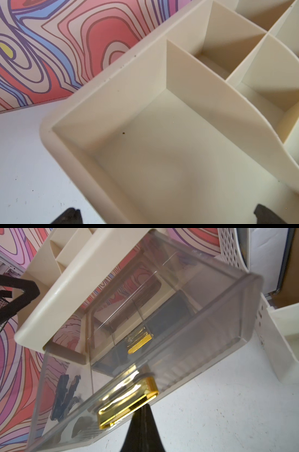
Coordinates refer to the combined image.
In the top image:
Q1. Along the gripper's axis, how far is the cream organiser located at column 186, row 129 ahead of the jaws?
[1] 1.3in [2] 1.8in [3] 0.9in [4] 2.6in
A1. 4

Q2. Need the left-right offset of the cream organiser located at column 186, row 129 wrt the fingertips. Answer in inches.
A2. right: 0.7in

